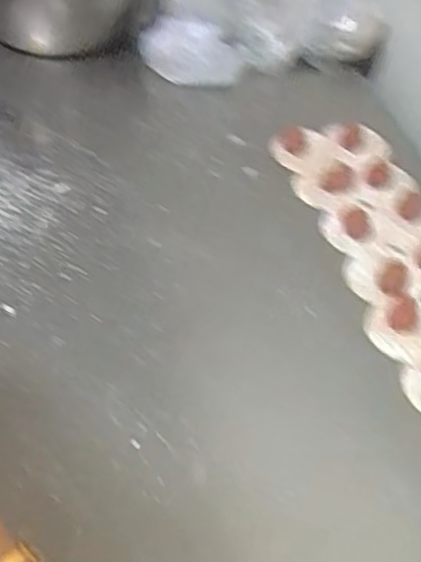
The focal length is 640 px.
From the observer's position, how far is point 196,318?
2.169 feet

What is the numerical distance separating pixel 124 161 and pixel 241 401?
378 mm

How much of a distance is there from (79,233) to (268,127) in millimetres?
326

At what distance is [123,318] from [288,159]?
0.333 m

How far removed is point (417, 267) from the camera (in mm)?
717

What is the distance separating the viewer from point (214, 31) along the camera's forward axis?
3.101 ft

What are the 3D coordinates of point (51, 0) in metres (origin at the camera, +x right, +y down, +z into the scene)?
(-0.213, -0.369, 0.908)

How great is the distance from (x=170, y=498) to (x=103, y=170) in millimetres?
442

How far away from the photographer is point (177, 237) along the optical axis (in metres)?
0.738

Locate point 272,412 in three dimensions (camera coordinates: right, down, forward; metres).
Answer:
(0.058, 0.124, 0.590)

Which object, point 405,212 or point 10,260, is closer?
point 10,260

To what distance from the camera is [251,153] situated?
856 millimetres

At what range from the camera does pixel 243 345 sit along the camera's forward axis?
64.0 cm

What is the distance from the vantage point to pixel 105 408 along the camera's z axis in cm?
57.2

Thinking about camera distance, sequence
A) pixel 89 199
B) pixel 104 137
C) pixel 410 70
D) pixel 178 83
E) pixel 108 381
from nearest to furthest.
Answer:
1. pixel 108 381
2. pixel 89 199
3. pixel 104 137
4. pixel 178 83
5. pixel 410 70

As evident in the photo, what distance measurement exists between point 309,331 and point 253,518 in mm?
210

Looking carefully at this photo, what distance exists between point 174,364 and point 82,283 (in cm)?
13.9

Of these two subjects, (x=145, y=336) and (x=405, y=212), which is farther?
(x=405, y=212)

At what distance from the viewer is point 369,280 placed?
70.4cm

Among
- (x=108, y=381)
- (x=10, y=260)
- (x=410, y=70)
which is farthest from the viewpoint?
(x=410, y=70)

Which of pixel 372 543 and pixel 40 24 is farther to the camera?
pixel 40 24

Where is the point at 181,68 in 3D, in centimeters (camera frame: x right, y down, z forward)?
(-4.2, -29.1, 93.8)

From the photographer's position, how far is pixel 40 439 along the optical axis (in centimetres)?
53.9
